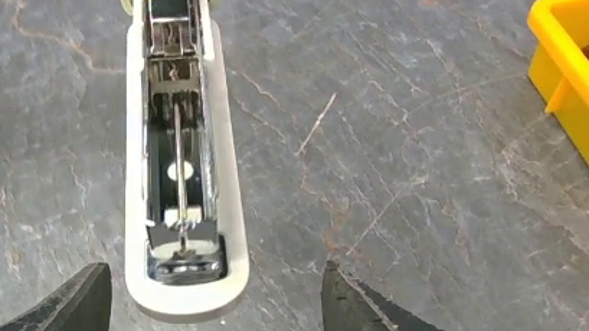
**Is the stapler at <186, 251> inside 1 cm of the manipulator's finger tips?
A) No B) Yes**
A

